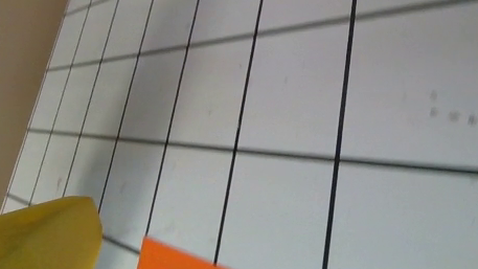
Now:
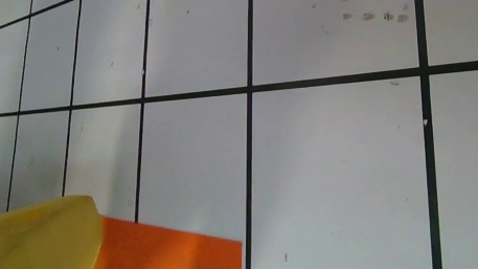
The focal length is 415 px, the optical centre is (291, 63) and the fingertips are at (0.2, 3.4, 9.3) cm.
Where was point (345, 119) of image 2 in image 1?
[423, 205]
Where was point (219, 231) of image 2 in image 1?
out of view
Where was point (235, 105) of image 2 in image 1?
[321, 172]
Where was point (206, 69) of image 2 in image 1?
[298, 134]
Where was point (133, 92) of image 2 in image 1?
[226, 142]
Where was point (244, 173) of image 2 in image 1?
[322, 237]
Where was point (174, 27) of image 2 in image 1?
[271, 91]
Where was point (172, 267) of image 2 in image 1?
out of view
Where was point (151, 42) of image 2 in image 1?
[248, 100]
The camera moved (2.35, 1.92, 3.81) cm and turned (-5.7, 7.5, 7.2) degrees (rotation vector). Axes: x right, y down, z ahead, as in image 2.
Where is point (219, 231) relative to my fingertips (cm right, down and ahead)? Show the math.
In image 1: out of view, so can't triangulate
Estimated depth ≈ 23.4 cm
Right of the camera = (x - centre x) · depth / focal length = (219 - 291) · 23.4 / 415 = -4.1 cm
Down from the camera = (y - centre y) · depth / focal length = (231 - 63) · 23.4 / 415 = 9.5 cm
From the fingertips = (right, down, depth) - fingertips = (-4.1, 9.5, 23.4) - (0.2, 3.4, 9.3) = (-4.3, 6.1, 14.1) cm
Would the fingertips close on that exact spot? no
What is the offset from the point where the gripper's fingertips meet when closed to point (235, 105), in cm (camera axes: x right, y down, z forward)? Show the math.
In image 1: (321, 172)
Lens distortion: small
With the camera's turn undone = (321, 172) rotated by (5.7, -7.5, -7.2) degrees = (277, 128)
Disparity in x = 277 - 235 = 42 px
Pixels from centre = 277 - 291 = -14 px
Depth = (focal length · move right - pixels from centre · move ahead) / disparity = (415 · 2.35 - (-14) · 3.81) / 42 = (975.25 - (-53.34)) / 42 = 1028.59 / 42 = 24.5 cm
Right of the camera = (x - centre x) · depth / focal length = (235 - 291) · 24.5 / 415 = -3.3 cm
Down from the camera = (y - centre y) · depth / focal length = (105 - 63) · 24.5 / 415 = 2.5 cm
From the fingertips = (right, down, depth) - fingertips = (-3.3, 2.5, 24.5) - (0.2, 3.4, 9.3) = (-3.5, -0.9, 15.2) cm
Would the fingertips close on that exact spot? no
